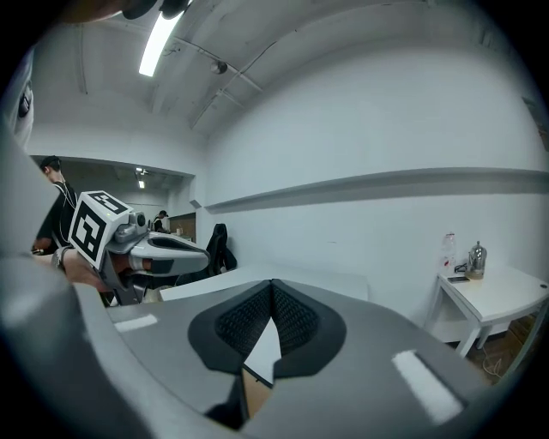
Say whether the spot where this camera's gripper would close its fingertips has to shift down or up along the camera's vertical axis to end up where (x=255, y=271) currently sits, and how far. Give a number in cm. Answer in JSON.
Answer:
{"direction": "down", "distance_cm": 39.5}

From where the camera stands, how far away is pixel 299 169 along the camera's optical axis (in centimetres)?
107.6

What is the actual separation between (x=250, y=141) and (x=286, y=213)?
1048mm

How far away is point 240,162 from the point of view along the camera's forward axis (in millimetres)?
1592

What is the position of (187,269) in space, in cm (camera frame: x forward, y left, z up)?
(14.6, 11.6, -6.9)

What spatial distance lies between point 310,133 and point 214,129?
2.175m

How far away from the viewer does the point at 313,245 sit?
1.133 meters

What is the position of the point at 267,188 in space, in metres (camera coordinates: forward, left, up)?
(1.296, 0.081, 0.299)

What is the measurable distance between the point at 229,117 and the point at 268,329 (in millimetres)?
2757

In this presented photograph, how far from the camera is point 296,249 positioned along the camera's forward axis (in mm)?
1235

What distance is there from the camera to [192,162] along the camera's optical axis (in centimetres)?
213.1

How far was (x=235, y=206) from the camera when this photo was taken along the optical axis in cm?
184.7

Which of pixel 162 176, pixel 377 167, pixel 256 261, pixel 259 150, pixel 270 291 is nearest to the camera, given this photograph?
pixel 270 291

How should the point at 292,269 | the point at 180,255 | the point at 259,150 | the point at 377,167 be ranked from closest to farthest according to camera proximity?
the point at 180,255, the point at 377,167, the point at 292,269, the point at 259,150

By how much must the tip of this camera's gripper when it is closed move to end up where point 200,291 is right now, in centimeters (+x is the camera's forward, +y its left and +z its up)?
(54.0, 43.7, -38.9)

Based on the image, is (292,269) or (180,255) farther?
(292,269)

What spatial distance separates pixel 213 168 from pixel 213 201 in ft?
1.977

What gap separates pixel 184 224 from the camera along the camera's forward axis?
3.435 m

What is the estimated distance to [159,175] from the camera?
3.691m

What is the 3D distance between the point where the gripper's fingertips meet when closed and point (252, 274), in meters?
0.952

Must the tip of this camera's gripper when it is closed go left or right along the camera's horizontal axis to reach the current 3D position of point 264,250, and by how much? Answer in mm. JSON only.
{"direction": "left", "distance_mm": 116}

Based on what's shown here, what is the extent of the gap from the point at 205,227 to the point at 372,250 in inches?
98.94

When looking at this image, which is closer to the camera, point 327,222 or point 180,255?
point 180,255

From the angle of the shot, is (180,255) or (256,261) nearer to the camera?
(180,255)

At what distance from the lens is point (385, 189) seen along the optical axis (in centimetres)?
78.3

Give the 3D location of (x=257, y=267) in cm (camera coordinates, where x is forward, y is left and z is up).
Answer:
(110.1, 15.4, -44.8)

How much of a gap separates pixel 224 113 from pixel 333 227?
2463 mm
